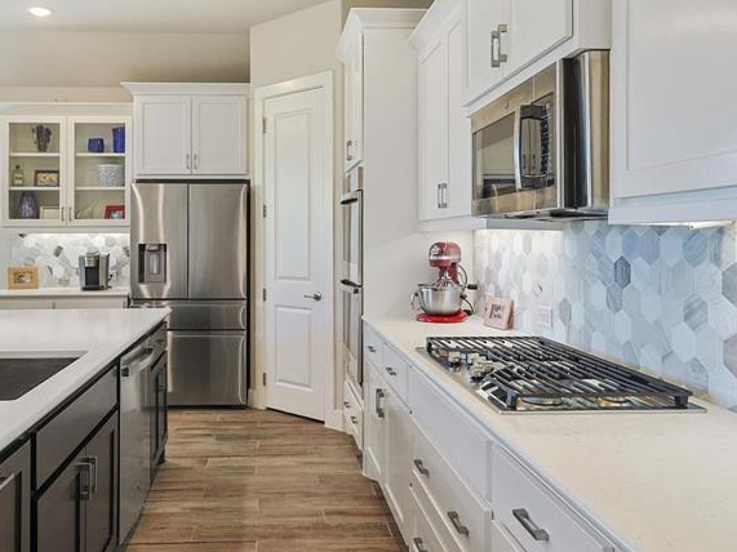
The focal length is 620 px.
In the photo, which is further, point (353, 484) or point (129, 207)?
point (129, 207)

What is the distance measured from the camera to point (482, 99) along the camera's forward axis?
6.82 feet

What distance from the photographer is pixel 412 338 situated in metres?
2.69

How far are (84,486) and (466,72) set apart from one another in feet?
6.11

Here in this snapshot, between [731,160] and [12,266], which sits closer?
[731,160]

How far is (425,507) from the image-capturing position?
226 centimetres

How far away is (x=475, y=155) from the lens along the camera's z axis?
218 cm

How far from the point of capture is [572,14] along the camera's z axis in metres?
1.43

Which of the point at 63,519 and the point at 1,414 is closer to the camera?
the point at 1,414

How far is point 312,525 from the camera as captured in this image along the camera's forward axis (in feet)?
9.57

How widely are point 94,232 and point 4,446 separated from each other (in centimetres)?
448

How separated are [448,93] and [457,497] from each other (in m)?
1.77

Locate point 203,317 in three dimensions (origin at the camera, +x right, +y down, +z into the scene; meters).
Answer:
(-1.31, 0.32, 4.79)

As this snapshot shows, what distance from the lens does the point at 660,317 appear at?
1856 millimetres

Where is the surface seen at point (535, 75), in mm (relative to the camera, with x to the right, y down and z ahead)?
(425, -526, 1643)

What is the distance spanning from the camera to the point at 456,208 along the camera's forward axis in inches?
109

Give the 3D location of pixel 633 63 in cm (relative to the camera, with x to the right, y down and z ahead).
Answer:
(54, -45, 134)

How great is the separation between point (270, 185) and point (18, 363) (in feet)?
8.99

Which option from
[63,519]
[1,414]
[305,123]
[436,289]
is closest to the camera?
[1,414]

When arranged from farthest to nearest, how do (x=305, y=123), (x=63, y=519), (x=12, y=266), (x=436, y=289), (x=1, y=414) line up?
1. (x=12, y=266)
2. (x=305, y=123)
3. (x=436, y=289)
4. (x=63, y=519)
5. (x=1, y=414)

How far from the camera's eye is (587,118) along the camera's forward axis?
1464 millimetres

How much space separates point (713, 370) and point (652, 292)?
29 centimetres

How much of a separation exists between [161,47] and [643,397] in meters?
4.74
